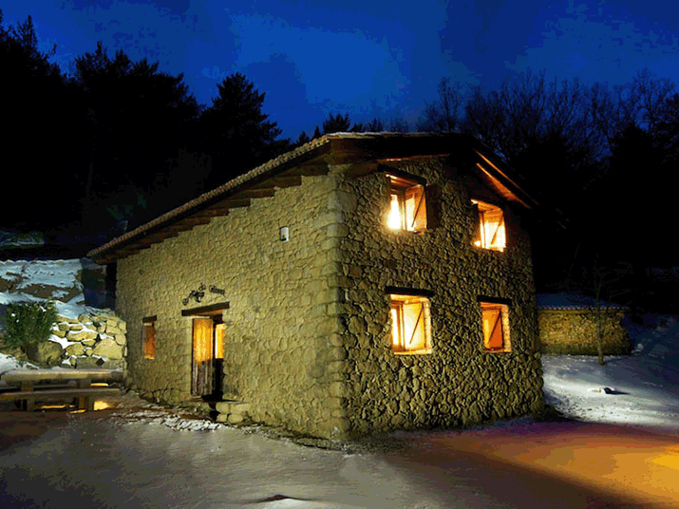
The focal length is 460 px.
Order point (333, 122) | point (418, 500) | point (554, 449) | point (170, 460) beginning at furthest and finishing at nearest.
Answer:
1. point (333, 122)
2. point (554, 449)
3. point (170, 460)
4. point (418, 500)

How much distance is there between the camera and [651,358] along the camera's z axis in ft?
63.0

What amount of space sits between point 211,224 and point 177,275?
6.00ft

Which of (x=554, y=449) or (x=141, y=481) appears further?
(x=554, y=449)

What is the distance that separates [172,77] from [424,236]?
20801mm

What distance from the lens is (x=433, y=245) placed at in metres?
8.84

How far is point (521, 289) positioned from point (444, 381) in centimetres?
374

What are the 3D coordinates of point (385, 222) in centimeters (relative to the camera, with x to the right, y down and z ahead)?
(78, -55, 802)

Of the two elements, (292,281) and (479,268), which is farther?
(479,268)

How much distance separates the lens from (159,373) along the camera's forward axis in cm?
1099

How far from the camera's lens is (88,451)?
5763 mm

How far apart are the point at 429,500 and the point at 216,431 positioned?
434 centimetres

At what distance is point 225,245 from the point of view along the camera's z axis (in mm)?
9408

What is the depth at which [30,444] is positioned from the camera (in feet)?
19.3

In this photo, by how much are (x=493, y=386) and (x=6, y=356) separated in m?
11.5

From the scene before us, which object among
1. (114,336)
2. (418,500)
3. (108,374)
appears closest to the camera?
(418,500)

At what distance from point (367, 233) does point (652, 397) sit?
38.2 feet

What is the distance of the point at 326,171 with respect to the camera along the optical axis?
7524mm

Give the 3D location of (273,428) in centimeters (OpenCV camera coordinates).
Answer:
(-111, 290, 764)

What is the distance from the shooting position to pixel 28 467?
4.89 metres

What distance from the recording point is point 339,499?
4.23m

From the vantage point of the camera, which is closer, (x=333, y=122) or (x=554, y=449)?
(x=554, y=449)

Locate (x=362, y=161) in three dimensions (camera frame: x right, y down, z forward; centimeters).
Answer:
(37, -152, 757)
